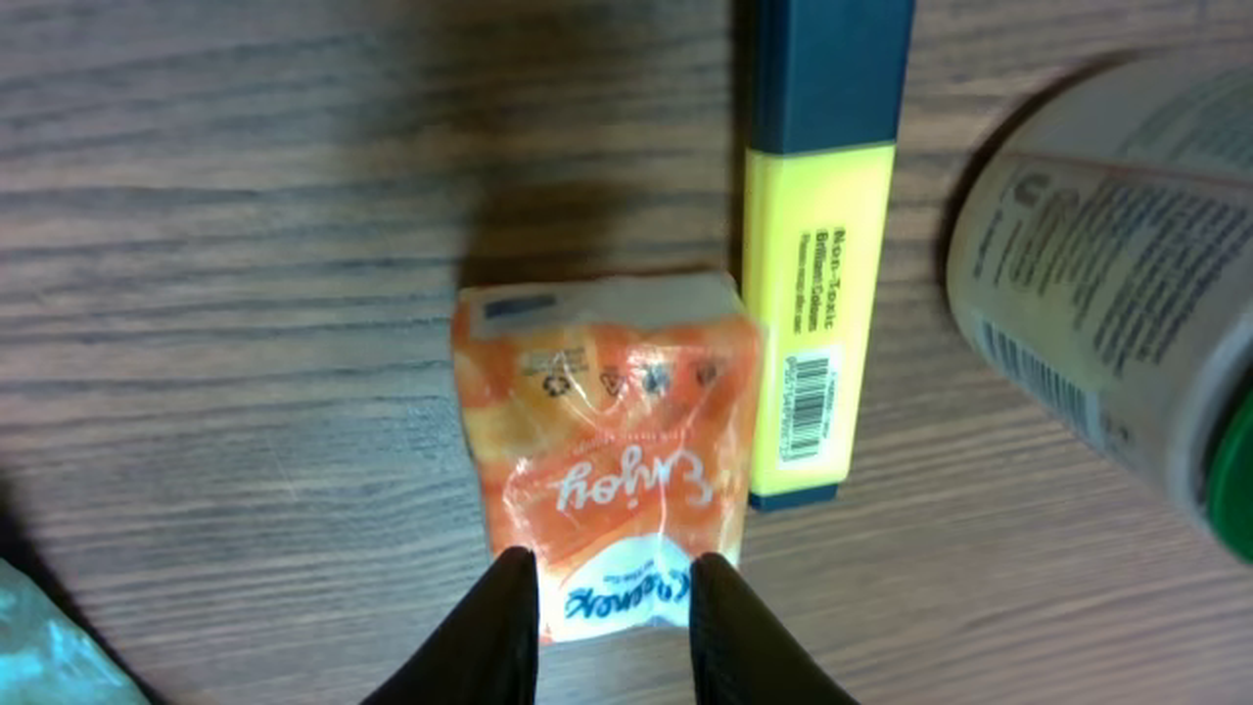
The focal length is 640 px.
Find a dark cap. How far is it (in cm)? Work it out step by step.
Position in the image: (833, 42)
Edge pixels: (754, 77), (903, 77)
Span in pixels = 903 − 754 = 149 px
Real span ≈ 2.3 cm
Distance from the camera = focal length × real span ÷ span in pixels = 640 × 2.3 ÷ 149 = 9.9 cm
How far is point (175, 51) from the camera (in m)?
0.093
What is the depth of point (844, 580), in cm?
18.3
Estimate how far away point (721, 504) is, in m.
0.113
